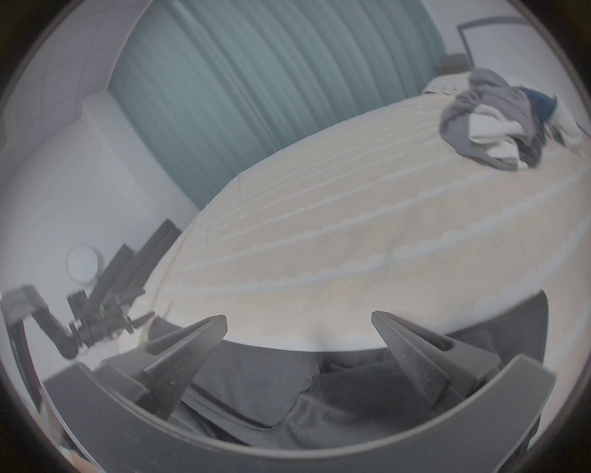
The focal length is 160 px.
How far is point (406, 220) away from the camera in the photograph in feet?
0.556

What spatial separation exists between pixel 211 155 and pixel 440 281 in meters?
2.039

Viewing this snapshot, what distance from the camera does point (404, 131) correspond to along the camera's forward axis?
34.5cm

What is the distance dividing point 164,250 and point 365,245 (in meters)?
2.289

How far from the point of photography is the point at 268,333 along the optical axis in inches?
6.38

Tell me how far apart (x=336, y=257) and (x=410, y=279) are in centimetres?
8.6

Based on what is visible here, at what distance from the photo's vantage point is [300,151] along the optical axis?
0.722 metres

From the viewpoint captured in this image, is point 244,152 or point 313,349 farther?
point 244,152

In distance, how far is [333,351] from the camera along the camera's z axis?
118 millimetres

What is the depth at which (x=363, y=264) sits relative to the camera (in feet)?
0.538

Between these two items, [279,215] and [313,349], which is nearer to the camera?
[313,349]

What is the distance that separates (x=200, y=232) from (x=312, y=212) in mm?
546

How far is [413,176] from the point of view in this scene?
211mm

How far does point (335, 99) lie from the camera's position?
1011mm

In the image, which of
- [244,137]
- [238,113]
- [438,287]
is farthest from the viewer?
[244,137]

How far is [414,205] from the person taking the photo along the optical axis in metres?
0.177

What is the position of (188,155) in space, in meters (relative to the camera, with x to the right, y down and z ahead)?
(-1.286, -0.969, 1.580)

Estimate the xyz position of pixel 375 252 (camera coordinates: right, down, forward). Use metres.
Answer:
(0.088, 0.018, 0.165)

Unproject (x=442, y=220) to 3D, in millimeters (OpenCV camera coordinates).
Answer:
(167, -18, 141)

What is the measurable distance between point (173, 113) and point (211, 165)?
30.35 inches

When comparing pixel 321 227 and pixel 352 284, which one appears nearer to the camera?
pixel 352 284

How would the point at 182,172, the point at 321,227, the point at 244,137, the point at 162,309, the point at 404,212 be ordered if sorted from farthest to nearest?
1. the point at 182,172
2. the point at 244,137
3. the point at 162,309
4. the point at 321,227
5. the point at 404,212

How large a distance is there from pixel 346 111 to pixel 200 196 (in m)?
2.065
